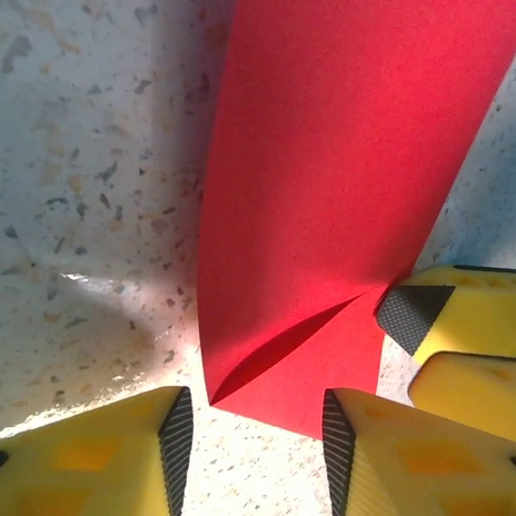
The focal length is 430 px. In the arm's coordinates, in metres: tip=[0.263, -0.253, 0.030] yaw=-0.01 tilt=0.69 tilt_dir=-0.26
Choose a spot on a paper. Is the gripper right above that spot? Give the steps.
Paper: pixel (340, 182)
Going straight down, the gripper lands at: (217, 362)
Error right in the image ≈ 0.038 m
Error up in the image ≈ 0.035 m
Image right, in the arm's axes = (cos(yaw), sin(yaw)) = (cos(-0.01), sin(-0.01)) = (1.000, -0.010)
Image up, in the arm's axes = (-sin(yaw), cos(yaw)) = (0.010, 1.000)
Move = error right × image right + error up × image up = 0.038 × (1.000, -0.010) + 0.035 × (0.010, 1.000) = (0.038, 0.035) m
Goal = tip + move = (0.263, -0.253) + (0.038, 0.035) = (0.301, -0.218) m
Distance to move = √(0.038² + 0.035²) = 0.052 m
Lined up (within 0.02 m)? 0.052 ≥ 0.02, so no
